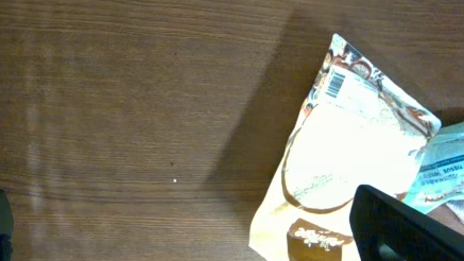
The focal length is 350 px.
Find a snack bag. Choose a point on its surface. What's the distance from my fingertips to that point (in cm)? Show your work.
Where the fingertips would meet: pixel (180, 206), depth ≈ 9.5 cm
Snack bag: pixel (365, 127), depth ≈ 31.5 cm
Forward = object depth - fingertip depth = 31.5 - 9.5 = 22.0 cm
Right of the fingertips ≈ 16.8 cm
Down from the fingertips ≈ 0.6 cm
Straight-line distance = √(forward² + right² + down²) = √(22.0² + 16.8² + 0.6²) = 27.7 cm
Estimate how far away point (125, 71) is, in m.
0.331
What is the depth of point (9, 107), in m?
0.323
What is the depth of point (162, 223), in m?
0.336
